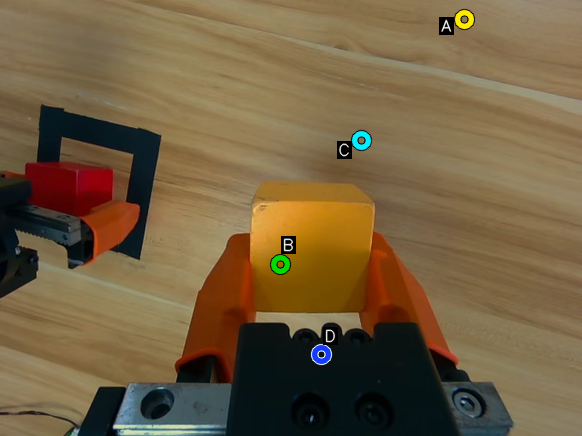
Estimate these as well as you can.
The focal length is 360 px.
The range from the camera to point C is 0.25 metres.
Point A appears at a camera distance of 0.23 metres.
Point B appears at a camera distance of 0.12 metres.
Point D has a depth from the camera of 0.07 metres.
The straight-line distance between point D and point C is 0.20 metres.
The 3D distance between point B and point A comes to 0.22 metres.
